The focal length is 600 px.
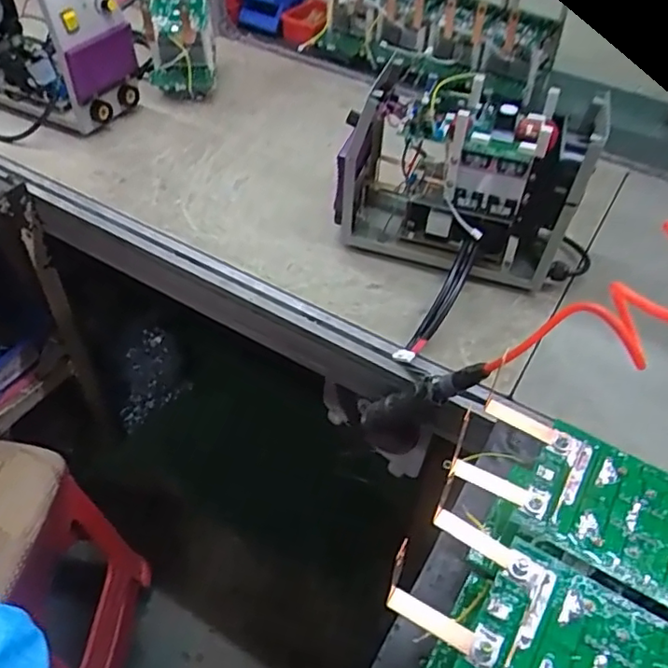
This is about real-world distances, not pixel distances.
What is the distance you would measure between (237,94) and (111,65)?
0.231 metres

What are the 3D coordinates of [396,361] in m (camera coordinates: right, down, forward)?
(0.077, 0.034, 0.750)

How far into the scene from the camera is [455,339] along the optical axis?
79.5 cm

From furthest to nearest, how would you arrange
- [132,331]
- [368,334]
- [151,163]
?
[132,331] > [151,163] > [368,334]

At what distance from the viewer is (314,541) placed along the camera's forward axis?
135.4 centimetres

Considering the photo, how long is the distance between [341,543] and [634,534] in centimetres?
96.6

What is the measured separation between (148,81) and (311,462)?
90.9 centimetres

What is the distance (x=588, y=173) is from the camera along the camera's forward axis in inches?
27.78

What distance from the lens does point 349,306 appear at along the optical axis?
81.6 cm

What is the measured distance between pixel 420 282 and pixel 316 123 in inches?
17.39

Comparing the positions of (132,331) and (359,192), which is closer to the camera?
(359,192)

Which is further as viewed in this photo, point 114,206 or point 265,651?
point 265,651

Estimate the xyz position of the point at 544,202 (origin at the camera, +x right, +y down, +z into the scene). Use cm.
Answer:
(26.7, -16.6, 76.6)

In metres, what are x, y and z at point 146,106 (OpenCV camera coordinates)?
(-0.361, -0.438, 1.165)

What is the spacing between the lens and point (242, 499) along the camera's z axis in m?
1.411

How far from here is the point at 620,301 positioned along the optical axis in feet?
1.685

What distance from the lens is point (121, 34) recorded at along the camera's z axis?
104.6 cm

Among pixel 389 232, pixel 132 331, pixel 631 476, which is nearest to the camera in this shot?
pixel 631 476

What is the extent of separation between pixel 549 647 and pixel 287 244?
64.2 cm

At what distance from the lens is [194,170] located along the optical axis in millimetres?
1026

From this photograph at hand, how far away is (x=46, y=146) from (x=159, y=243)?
1.256ft

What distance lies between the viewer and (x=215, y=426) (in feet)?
4.887

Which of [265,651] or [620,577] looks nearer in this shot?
[620,577]
